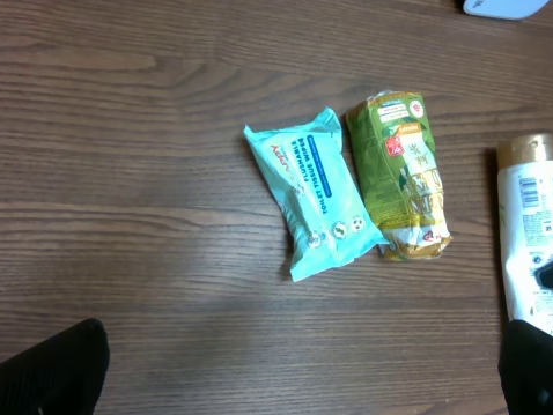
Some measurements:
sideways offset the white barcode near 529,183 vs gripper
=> right by 20.2cm
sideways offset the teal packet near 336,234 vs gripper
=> right by 3.0cm
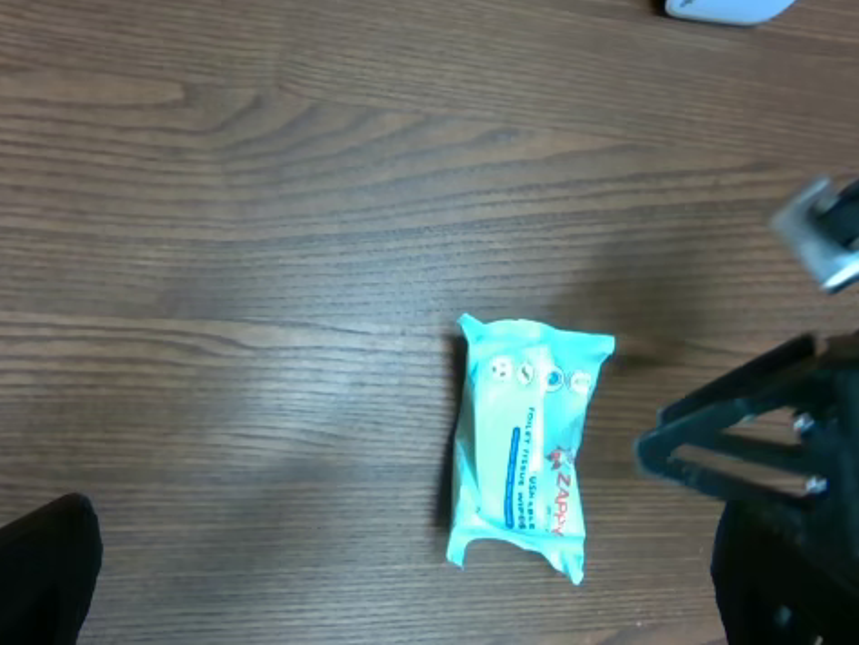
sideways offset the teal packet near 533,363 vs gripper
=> right by 6.7cm
